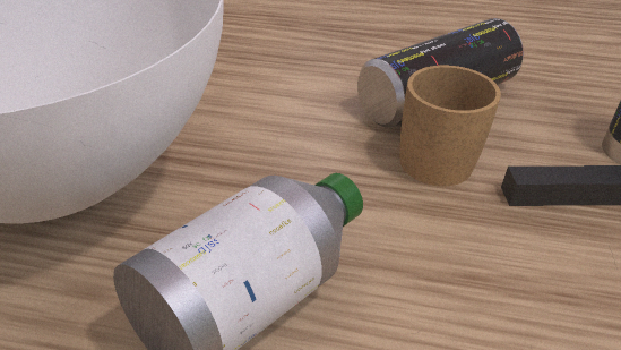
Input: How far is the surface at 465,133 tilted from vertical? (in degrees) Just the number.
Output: 1
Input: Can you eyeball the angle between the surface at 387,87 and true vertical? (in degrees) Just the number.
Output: 1
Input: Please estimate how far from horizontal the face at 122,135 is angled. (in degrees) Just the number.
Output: 77
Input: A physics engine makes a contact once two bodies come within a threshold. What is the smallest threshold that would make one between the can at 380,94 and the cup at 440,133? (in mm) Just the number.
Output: 7
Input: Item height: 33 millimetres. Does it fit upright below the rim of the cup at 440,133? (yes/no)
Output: Yes
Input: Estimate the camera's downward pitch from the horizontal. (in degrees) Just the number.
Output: 39
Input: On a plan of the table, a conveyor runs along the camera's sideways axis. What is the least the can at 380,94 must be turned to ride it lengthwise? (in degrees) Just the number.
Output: 36
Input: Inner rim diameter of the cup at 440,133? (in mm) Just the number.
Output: 54
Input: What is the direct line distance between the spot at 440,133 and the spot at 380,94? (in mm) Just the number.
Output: 79
